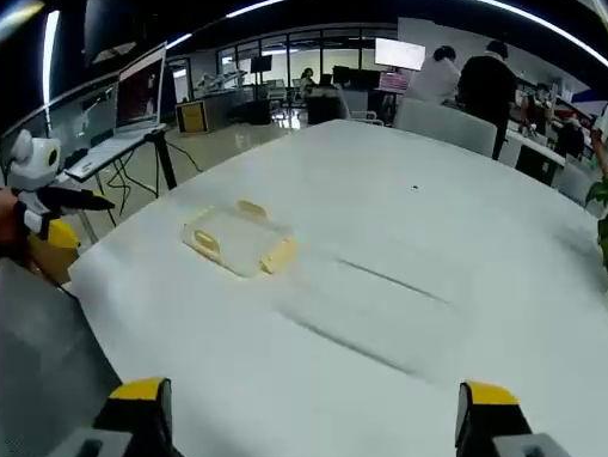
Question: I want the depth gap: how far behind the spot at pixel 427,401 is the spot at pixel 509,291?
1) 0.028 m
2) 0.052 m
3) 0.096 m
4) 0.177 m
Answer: 3)

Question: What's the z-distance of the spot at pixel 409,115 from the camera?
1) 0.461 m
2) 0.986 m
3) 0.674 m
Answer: 2)

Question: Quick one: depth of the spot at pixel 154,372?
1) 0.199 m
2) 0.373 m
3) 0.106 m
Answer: 1)

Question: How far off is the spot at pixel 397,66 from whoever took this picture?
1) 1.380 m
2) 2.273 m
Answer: 2)

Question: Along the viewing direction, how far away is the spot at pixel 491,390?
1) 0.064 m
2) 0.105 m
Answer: 1)

